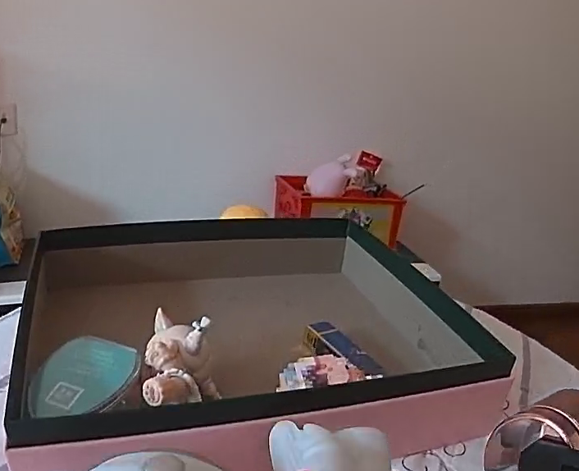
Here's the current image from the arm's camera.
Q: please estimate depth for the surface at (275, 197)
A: 1516 mm
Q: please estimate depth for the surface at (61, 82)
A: 1206 mm
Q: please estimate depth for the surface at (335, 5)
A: 1393 mm
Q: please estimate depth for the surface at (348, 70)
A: 1473 mm
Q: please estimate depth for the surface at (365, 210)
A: 1396 mm
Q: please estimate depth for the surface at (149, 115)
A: 1321 mm
